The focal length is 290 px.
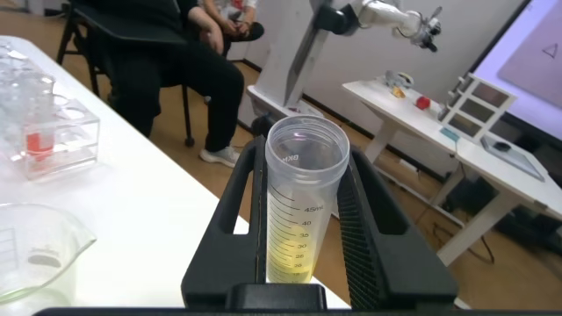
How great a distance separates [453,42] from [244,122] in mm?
1996

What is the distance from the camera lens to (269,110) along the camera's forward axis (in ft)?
6.771

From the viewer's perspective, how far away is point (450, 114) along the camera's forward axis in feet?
5.039

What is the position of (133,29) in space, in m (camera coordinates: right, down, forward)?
(-0.546, -0.497, 1.067)

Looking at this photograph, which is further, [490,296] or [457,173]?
[457,173]

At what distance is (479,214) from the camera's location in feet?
4.389

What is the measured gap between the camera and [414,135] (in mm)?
1319

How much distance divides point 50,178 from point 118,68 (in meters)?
0.806

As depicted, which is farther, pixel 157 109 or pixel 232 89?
pixel 232 89

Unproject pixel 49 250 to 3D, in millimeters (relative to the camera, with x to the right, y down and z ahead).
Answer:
(-187, 73, 230)

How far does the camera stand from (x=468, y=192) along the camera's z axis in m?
2.474

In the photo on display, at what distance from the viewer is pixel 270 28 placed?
334.1 cm

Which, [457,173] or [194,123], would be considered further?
[457,173]

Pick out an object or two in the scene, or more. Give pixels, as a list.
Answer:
- open-topped tube (302, 211)

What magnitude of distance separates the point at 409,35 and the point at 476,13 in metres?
1.698

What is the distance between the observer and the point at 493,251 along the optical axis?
2150mm

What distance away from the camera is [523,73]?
2.083 meters

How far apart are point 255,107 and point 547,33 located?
2.100 metres
